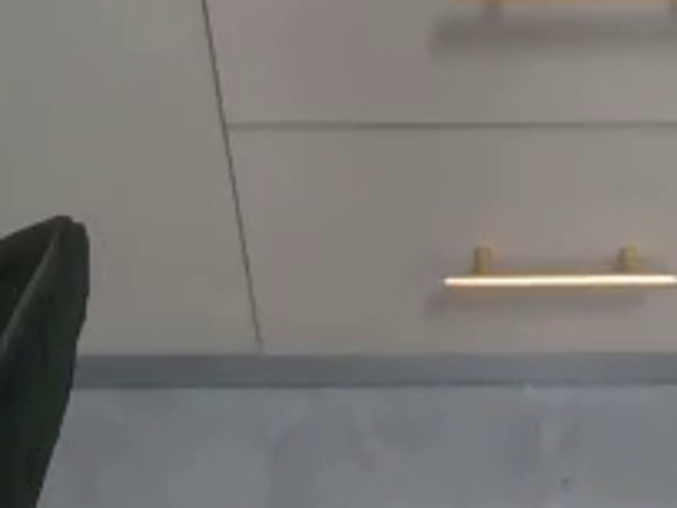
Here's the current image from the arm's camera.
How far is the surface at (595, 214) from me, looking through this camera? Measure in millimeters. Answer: ~693 mm
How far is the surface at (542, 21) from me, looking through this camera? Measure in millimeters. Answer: ~576 mm
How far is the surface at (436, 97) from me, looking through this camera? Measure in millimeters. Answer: ~617 mm
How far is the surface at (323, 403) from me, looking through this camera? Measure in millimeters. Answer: ~820 mm
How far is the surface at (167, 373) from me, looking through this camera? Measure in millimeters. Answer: ~824 mm
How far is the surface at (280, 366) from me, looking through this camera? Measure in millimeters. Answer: ~811 mm
